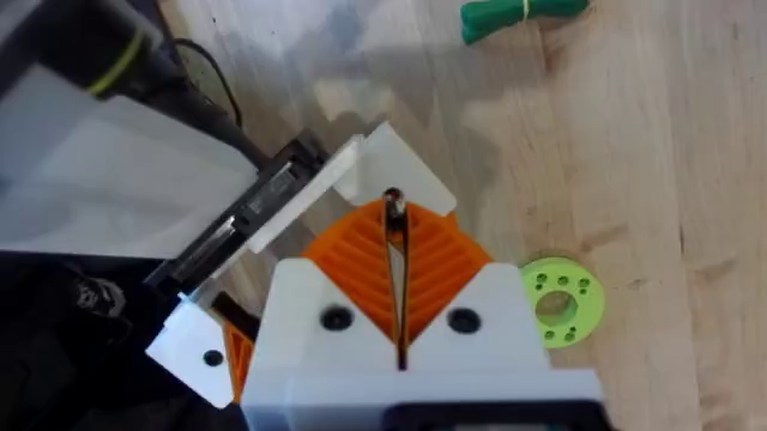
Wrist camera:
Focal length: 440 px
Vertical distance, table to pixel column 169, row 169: 0.234 m
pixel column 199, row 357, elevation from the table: 0.189 m
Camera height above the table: 0.387 m
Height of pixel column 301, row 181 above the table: 0.192 m
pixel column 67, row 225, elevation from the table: 0.255 m
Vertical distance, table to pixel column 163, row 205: 0.228 m
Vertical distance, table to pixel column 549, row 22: 0.000 m
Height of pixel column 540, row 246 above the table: 0.000 m
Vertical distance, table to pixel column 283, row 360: 0.317 m
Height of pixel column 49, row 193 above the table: 0.265 m
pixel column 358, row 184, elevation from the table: 0.181 m
